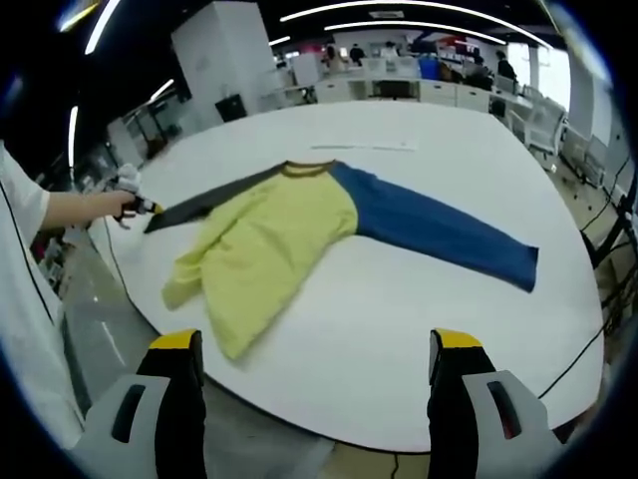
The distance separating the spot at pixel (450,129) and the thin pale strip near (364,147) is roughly 0.34 metres.
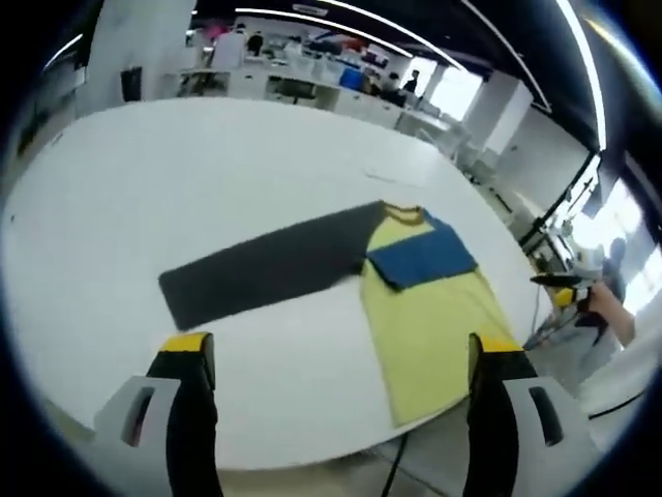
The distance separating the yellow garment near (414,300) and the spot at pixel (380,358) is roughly 0.13 metres.
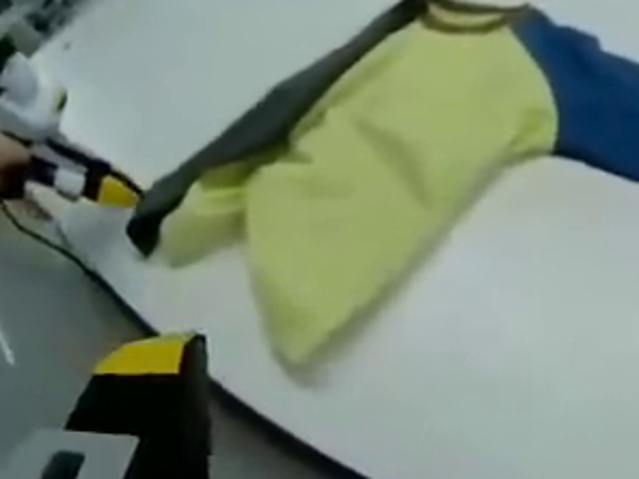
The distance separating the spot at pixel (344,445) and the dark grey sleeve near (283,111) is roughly 0.30 metres.
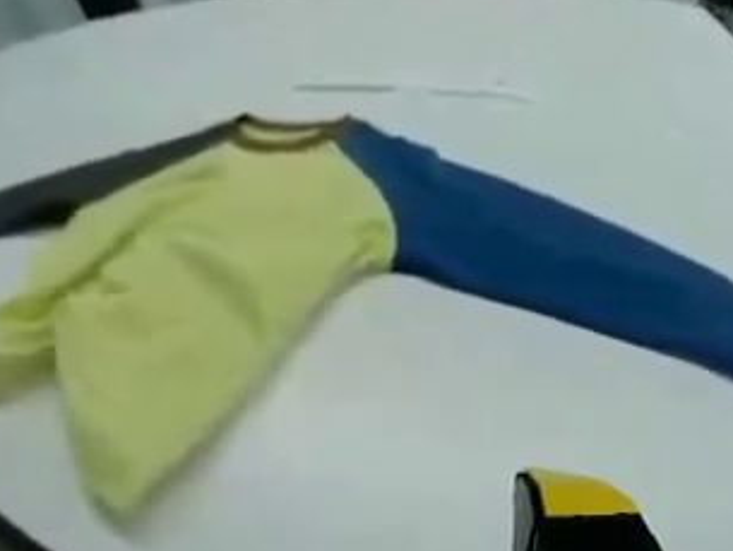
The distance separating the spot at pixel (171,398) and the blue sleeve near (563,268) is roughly 0.27 metres.
